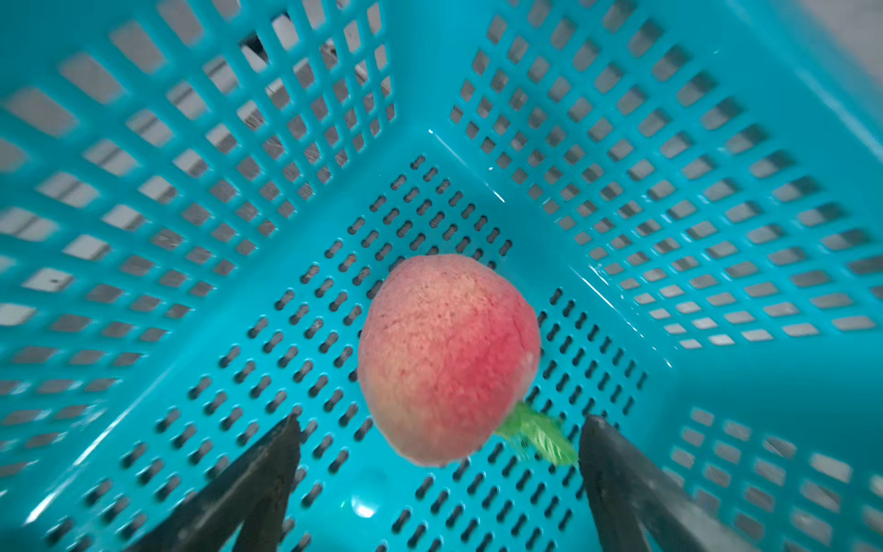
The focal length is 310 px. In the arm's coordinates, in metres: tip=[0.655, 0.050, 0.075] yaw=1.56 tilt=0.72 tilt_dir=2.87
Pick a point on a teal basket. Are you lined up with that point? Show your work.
Teal basket: at (642, 152)
Where the gripper would land, going straight down: (440, 438)
Offset right in the image ≈ 0.072 m
Offset up in the image ≈ 0.091 m
Image right, in the arm's axes = (cos(yaw), sin(yaw)) = (cos(1.56), sin(1.56)) = (0.011, 1.000)
Image up, in the arm's axes = (-sin(yaw), cos(yaw)) = (-1.000, 0.011)
Move = offset right × image right + offset up × image up = 0.072 × (0.011, 1.000) + 0.091 × (-1.000, 0.011) = (-0.090, 0.073) m
Goal = tip + move = (0.655, 0.050) + (-0.090, 0.073) = (0.565, 0.123) m
Length of the move = √((-0.090)² + 0.073²) = 0.116 m
Lined up (within 0.02 m)? 0.116 ≥ 0.02, so no
